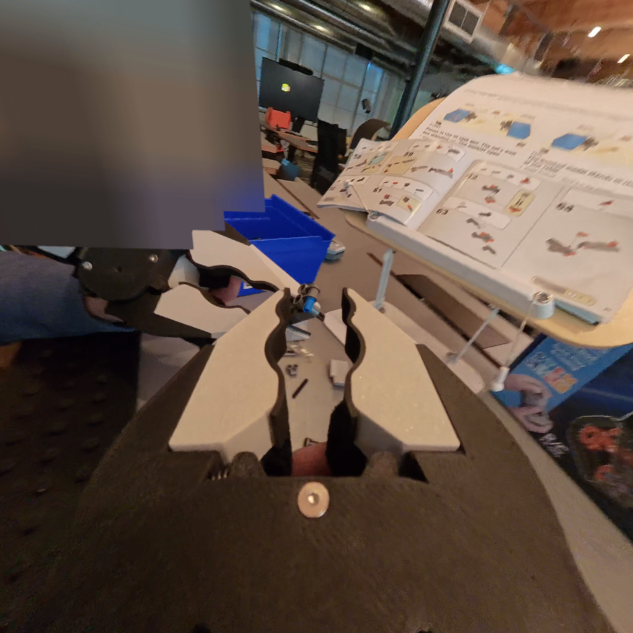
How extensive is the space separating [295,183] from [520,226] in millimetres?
1226

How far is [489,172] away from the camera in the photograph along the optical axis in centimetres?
30.2

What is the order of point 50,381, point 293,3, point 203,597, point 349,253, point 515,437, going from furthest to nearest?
point 293,3 → point 349,253 → point 515,437 → point 50,381 → point 203,597

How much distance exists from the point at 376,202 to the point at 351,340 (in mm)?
274

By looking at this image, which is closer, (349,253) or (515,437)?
(515,437)

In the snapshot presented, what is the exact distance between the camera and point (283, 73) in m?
4.81

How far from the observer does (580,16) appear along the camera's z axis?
12.997 feet

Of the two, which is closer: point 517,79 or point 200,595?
point 200,595

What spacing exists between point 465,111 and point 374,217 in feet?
0.66

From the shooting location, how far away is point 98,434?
0.21 m

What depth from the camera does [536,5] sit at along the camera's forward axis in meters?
4.26

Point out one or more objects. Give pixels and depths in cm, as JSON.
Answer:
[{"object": "blue bin", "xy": [284, 239], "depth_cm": 39.6}, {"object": "blue pin", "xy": [308, 303], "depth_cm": 15.1}, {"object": "tilted wooden stand", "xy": [572, 332], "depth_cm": 23.6}]

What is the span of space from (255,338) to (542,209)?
328mm

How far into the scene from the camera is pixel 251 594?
1.54 inches

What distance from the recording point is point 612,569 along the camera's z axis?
0.24 metres

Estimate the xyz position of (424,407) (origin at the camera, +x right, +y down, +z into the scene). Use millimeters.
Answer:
(29, 25, 72)

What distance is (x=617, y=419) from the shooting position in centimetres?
26.8

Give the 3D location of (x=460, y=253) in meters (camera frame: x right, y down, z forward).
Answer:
(0.150, -0.066, 0.277)
